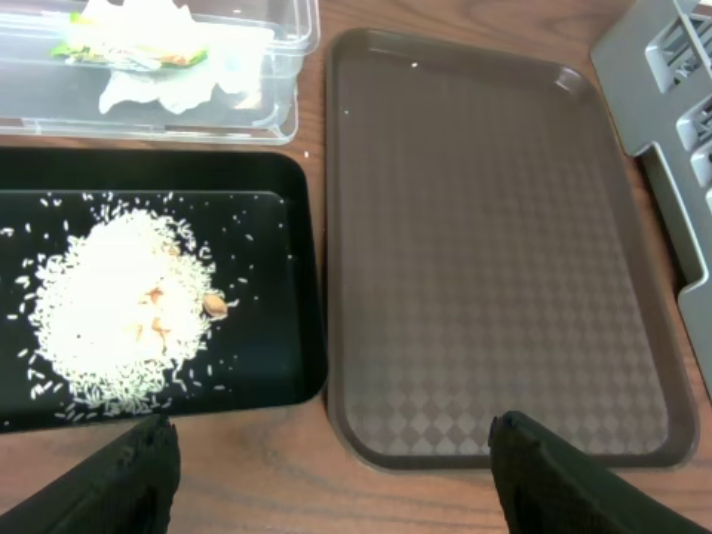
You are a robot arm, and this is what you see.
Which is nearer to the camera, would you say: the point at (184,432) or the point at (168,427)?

The nearer one is the point at (168,427).

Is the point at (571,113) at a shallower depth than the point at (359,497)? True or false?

false

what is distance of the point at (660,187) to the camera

Somewhere near 18.9 inches.

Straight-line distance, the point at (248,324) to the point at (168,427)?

~10.0 inches

